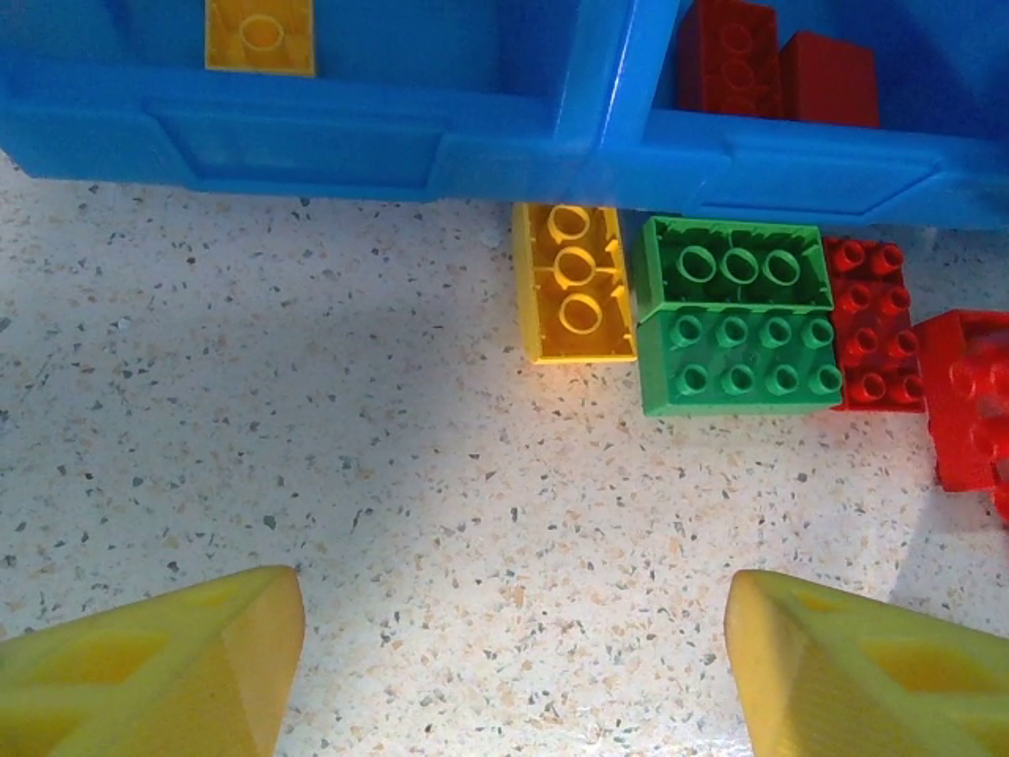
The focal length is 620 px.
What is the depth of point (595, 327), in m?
0.187
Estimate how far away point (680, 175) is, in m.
0.181
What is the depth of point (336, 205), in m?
0.207
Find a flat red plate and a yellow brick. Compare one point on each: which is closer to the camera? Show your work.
Flat red plate: at (875, 325), depth ≈ 21.3 cm
Yellow brick: at (574, 284), depth ≈ 19.1 cm
Depths: 19.1 < 21.3
Closer to the camera: yellow brick
